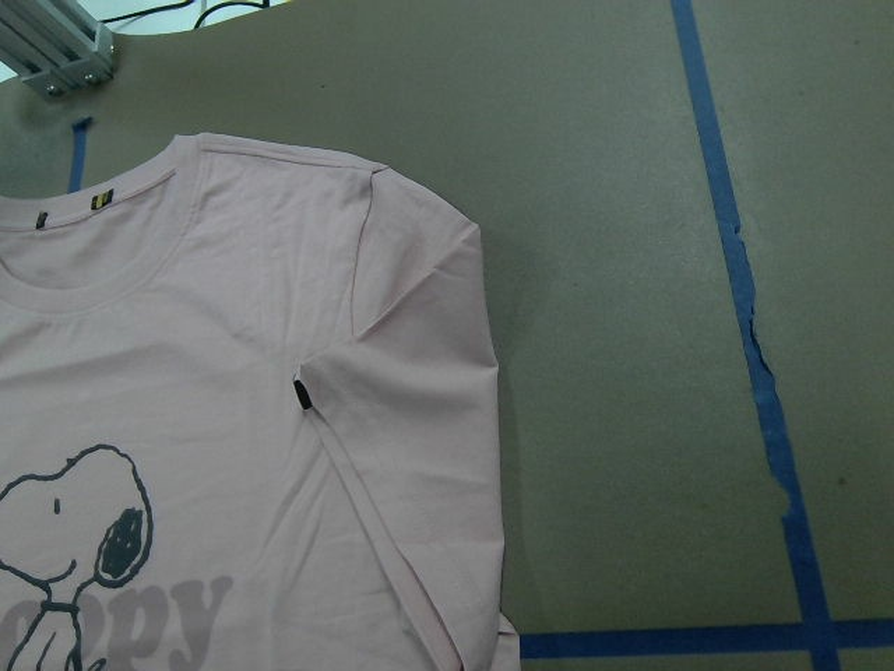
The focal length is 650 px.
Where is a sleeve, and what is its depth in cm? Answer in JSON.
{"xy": [405, 392], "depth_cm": 32.1}
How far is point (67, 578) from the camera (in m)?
0.349
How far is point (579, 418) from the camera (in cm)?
30.2
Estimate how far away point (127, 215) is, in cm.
41.7
